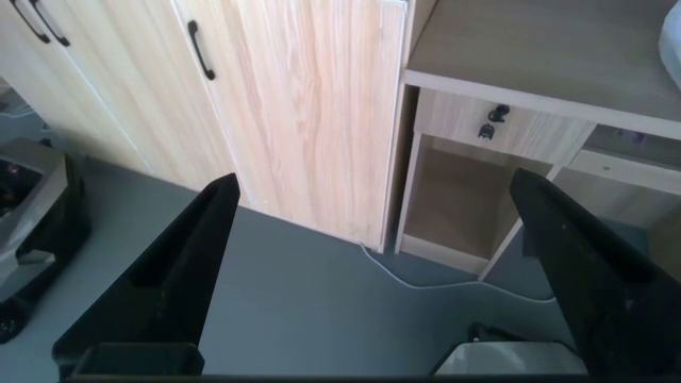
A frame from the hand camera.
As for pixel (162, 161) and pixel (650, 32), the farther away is pixel (162, 161).
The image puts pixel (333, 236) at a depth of 1.199 metres.
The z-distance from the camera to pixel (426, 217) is 1.081 metres.
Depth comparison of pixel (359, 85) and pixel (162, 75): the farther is pixel (162, 75).
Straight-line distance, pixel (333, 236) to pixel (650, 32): 0.929 metres.
